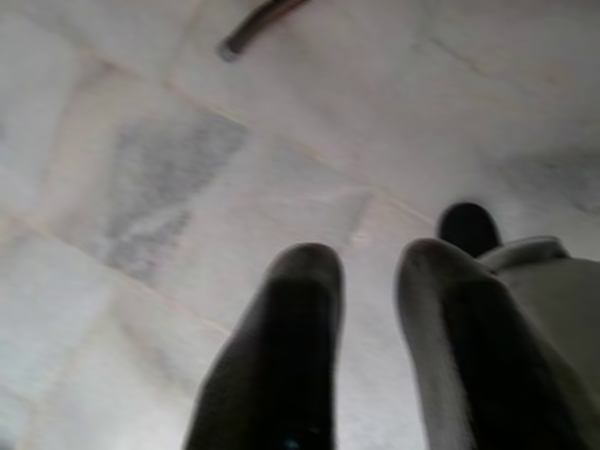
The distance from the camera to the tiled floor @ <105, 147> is 71.2 cm.
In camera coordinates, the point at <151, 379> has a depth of 69.6 cm.
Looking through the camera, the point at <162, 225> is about 69.1 cm away.
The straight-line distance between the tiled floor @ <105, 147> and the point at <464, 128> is 46.1 cm.
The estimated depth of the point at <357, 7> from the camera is 63.1 cm.
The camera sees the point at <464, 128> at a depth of 61.1 cm.
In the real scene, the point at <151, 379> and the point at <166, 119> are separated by 33.7 cm, point to point.
